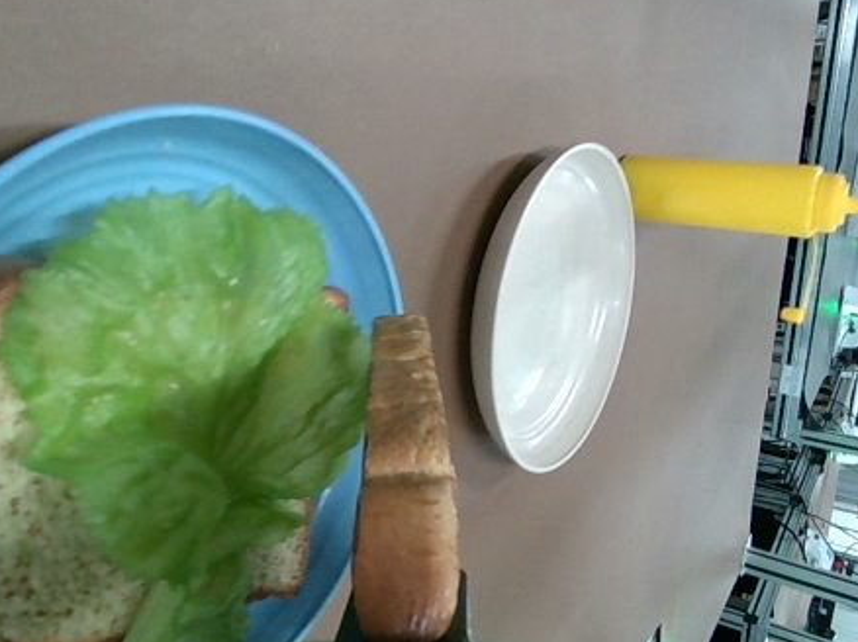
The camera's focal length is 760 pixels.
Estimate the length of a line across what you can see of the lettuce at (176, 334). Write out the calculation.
Physical size ≈ 12.3 cm
Edges: (136, 199), (250, 584)
Size in the image = √((250 - 136)² + (584 - 199)²) = 402 px
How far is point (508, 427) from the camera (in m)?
0.44
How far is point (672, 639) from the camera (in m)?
1.03
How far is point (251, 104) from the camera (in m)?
0.26
